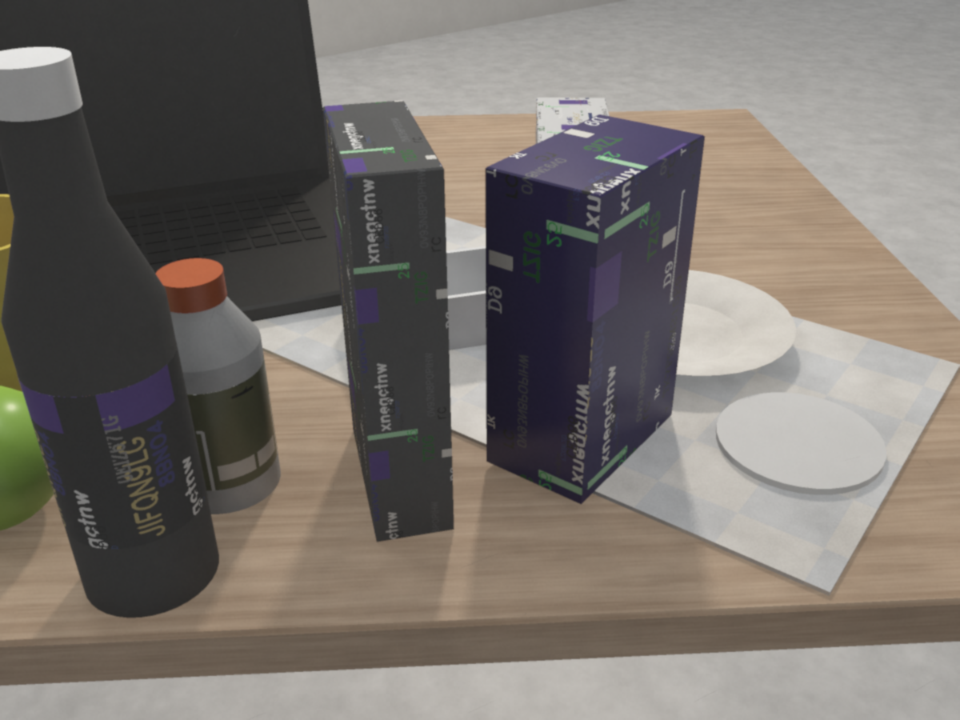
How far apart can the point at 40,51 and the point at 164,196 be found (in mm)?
480

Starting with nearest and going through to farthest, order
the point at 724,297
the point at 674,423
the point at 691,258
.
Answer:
the point at 674,423 < the point at 724,297 < the point at 691,258

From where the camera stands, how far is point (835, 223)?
30.37 inches

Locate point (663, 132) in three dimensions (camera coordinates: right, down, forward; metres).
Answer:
(0.088, -0.109, 0.452)

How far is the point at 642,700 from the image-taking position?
3.605ft

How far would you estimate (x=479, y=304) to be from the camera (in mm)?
587

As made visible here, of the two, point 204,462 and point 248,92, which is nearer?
point 204,462

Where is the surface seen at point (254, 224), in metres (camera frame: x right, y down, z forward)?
(-0.177, -0.106, 0.739)

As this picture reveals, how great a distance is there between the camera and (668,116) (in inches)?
40.30

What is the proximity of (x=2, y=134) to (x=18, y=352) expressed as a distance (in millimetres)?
79

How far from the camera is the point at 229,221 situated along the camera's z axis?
74.5 centimetres

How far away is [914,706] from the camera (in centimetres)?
108.9

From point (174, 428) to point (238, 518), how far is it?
0.10 meters

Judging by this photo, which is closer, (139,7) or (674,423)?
(674,423)

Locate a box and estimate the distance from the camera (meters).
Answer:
(586, 297), 0.410 meters

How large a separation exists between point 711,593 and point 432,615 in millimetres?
124

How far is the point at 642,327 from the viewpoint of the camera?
460mm

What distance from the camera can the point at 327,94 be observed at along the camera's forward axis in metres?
3.27
